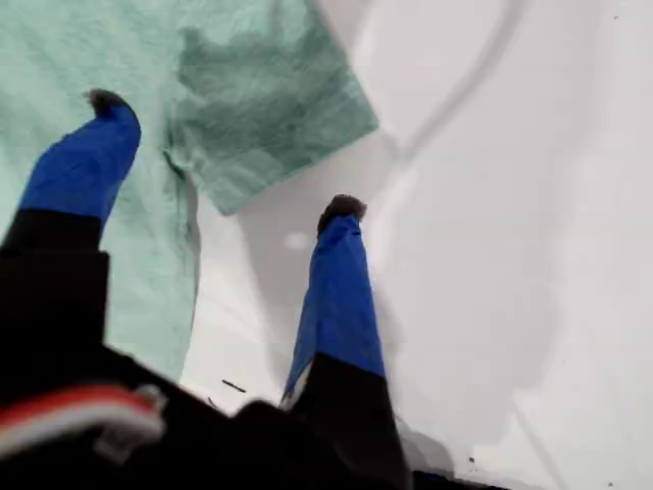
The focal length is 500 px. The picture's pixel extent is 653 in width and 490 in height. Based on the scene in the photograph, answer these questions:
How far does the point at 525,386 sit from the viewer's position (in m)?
0.259

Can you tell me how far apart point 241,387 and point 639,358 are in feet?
0.761

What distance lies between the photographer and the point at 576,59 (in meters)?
0.190

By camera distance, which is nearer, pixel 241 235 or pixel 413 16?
pixel 413 16

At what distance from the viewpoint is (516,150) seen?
0.687ft

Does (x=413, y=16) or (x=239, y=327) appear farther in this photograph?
(x=239, y=327)

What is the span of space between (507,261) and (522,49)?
0.297 feet

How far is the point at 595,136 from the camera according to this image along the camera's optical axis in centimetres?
19.9

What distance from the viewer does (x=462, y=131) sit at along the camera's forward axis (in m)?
0.213

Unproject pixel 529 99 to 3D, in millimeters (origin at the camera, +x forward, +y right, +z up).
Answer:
(200, 82, 58)

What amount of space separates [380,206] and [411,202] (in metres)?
0.015

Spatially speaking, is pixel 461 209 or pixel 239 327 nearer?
pixel 461 209

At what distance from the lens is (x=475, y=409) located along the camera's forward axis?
10.82 inches

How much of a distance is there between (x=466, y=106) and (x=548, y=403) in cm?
15.8

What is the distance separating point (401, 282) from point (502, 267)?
4.9 cm

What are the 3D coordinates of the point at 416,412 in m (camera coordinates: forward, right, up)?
(0.290, 0.054, -0.097)

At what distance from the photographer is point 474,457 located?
0.954ft

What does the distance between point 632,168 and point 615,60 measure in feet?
0.140

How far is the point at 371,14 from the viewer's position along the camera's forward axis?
20.3 cm

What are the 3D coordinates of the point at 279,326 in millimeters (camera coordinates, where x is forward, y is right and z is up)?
(302, -27, -49)

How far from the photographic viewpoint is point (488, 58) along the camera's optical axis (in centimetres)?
19.9
